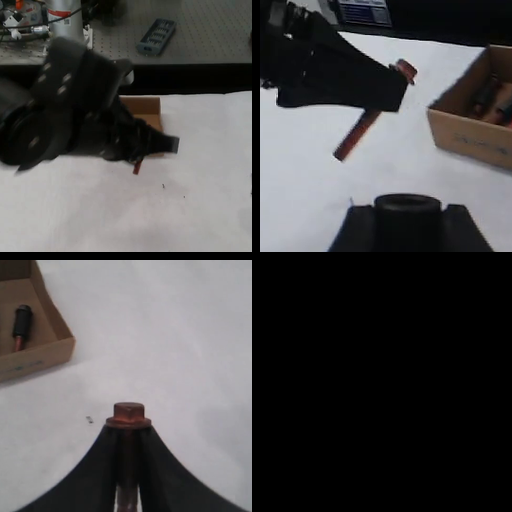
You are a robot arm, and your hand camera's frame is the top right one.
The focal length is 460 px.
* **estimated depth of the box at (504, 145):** 0.447 m.
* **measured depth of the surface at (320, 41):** 0.266 m.
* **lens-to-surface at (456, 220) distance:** 0.101 m.
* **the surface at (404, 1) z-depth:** 0.795 m.
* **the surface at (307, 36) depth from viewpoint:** 0.273 m.
